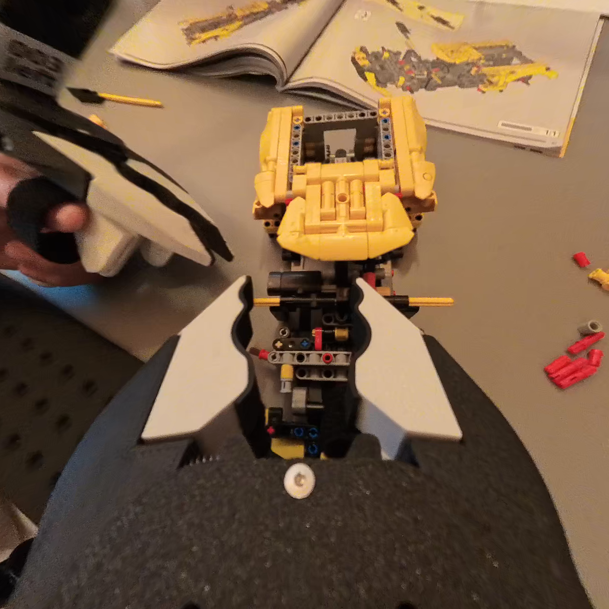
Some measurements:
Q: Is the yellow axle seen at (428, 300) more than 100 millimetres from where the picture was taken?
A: Yes
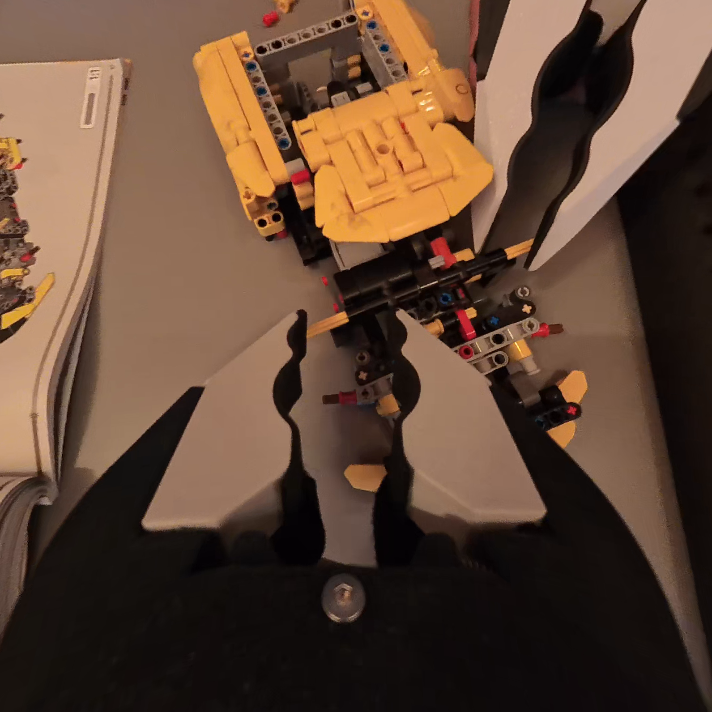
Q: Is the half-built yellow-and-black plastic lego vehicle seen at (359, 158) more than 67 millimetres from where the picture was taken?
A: Yes
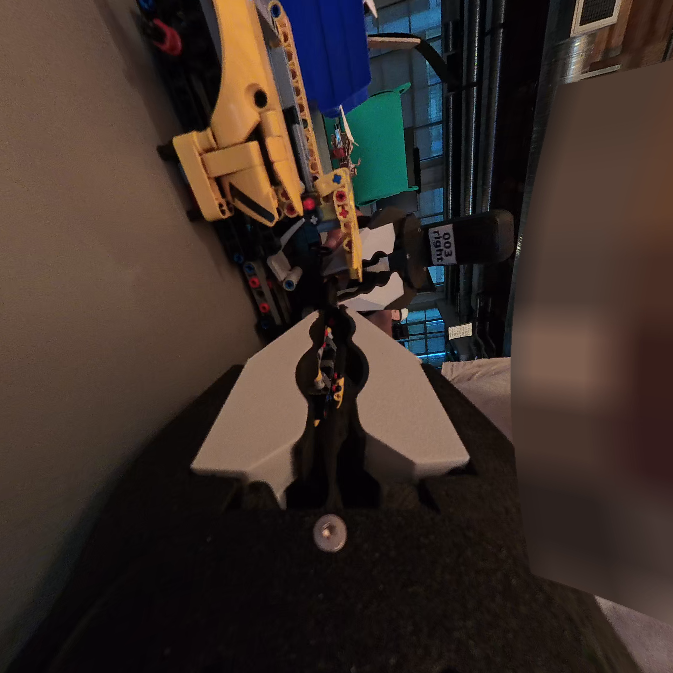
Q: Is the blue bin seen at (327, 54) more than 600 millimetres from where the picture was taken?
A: No
